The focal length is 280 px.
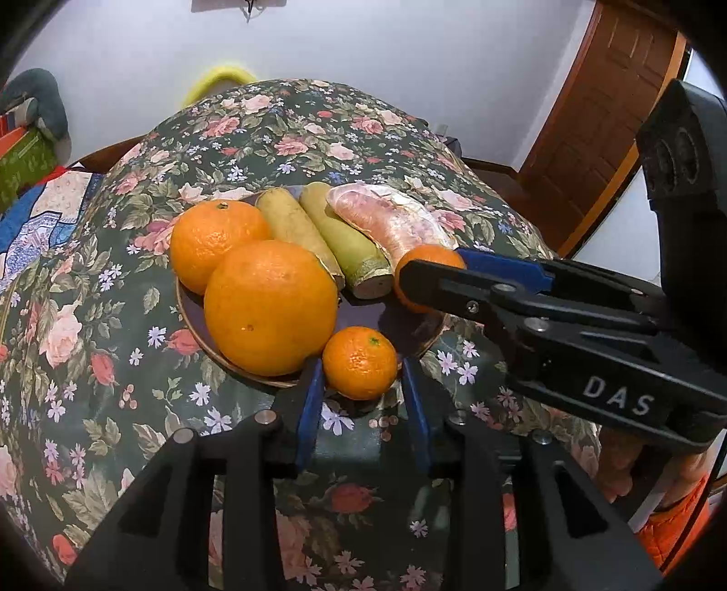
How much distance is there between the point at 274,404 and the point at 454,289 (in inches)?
3.02

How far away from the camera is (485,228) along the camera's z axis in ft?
0.931

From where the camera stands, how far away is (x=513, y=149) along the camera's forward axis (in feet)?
5.891

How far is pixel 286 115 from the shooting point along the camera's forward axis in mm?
364

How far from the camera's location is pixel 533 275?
12.2cm

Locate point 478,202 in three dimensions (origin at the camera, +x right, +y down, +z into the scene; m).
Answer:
(0.158, -0.128, 0.346)

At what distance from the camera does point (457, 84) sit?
1.229 metres

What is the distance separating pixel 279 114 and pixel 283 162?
0.456 feet

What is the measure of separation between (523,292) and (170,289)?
196 millimetres

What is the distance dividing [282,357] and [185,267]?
0.245ft

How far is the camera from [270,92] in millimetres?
384

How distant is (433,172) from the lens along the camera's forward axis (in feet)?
1.181

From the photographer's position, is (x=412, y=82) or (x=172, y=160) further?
(x=412, y=82)

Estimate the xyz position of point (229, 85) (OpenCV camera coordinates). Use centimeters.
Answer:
(-59.7, -93.2, 87.7)

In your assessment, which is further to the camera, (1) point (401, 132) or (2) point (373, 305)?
(1) point (401, 132)

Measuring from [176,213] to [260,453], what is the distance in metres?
0.244

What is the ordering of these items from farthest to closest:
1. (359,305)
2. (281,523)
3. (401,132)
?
(401,132)
(359,305)
(281,523)

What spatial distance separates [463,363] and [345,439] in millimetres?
89

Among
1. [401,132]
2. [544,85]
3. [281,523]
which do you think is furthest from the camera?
[544,85]

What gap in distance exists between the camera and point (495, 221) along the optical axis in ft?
0.981

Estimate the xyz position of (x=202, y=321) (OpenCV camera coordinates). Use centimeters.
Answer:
(-9.1, 1.5, 13.9)

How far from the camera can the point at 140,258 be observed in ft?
0.540
